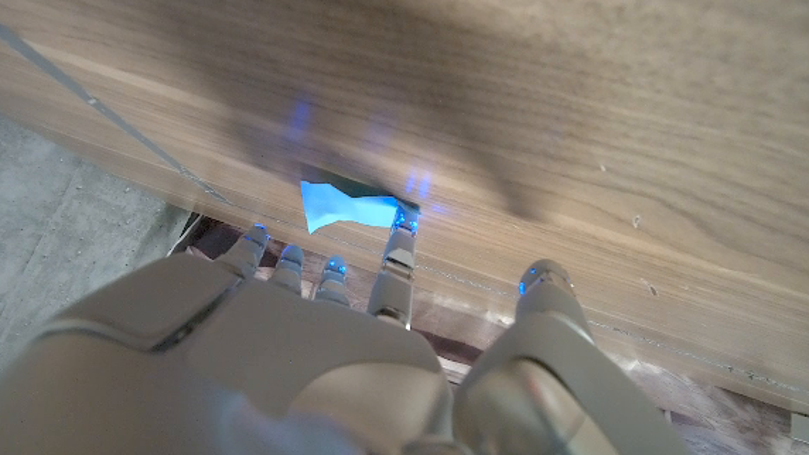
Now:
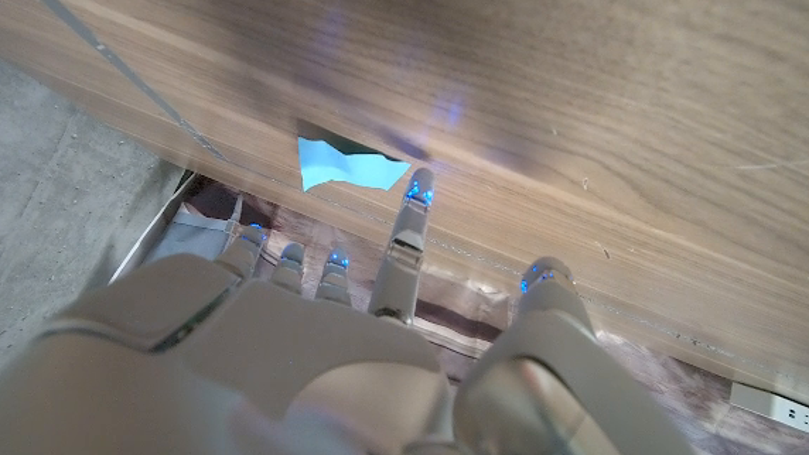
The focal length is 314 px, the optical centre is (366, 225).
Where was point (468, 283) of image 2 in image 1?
[487, 315]
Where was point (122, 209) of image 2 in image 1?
[127, 257]
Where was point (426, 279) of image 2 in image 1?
[441, 312]
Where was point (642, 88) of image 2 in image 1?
[733, 114]
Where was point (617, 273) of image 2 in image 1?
[664, 309]
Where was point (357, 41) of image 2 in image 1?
[362, 79]
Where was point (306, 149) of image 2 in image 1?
[309, 191]
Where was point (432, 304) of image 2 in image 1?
[449, 340]
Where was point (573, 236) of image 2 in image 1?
[614, 274]
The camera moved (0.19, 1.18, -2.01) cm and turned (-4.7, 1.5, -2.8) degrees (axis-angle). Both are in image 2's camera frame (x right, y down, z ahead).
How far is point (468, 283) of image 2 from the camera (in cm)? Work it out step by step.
Match in image 1: (487, 315)
Lens distortion: small
With the camera's turn undone = (487, 315) rotated by (4.7, -1.5, 2.8) degrees = (472, 292)
Parallax in y = 292 - 283 = 9 px, too small to triangulate
Depth ~ 67.6 cm
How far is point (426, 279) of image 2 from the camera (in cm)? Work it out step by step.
Match in image 1: (441, 312)
Lens distortion: small
With the camera's turn undone = (441, 312) rotated by (4.7, -1.5, 2.8) degrees = (427, 288)
Parallax in y = 288 - 279 = 9 px, too small to triangulate
Depth ~ 65.9 cm
